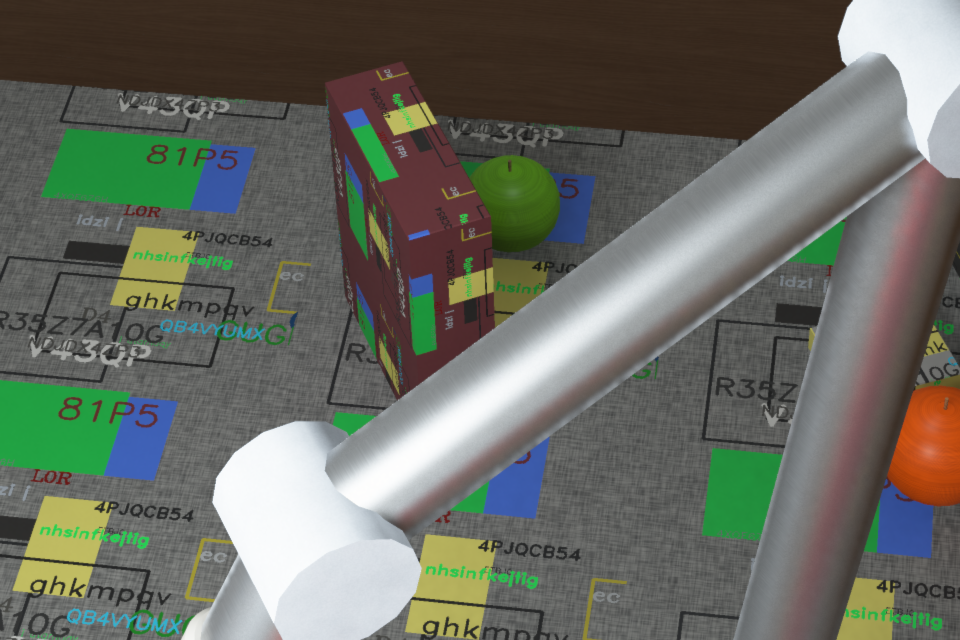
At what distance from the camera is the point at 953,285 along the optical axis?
1992 millimetres

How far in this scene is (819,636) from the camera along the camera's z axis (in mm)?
1264

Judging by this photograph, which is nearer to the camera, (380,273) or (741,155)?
(741,155)

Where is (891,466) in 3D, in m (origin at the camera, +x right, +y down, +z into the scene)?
(0.282, 0.101, 1.816)

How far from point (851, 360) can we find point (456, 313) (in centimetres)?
68.4

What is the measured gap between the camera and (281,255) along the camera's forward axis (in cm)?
203.4

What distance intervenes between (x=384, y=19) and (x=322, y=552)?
2.425m

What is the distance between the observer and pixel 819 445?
3.871 feet

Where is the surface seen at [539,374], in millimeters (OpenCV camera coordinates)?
(24, 22, 1046)

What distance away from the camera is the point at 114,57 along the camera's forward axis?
3.372 m

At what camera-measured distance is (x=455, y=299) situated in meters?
1.792

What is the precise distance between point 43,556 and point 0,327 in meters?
0.227

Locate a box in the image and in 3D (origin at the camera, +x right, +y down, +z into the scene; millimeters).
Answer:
(407, 227), at (-48, -61, 1743)

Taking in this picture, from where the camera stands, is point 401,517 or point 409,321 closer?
point 401,517

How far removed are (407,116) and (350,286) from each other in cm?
19.6

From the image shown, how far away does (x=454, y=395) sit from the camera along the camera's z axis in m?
1.051

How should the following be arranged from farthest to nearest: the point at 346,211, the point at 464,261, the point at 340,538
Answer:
the point at 346,211, the point at 464,261, the point at 340,538

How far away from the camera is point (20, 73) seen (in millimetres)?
3356
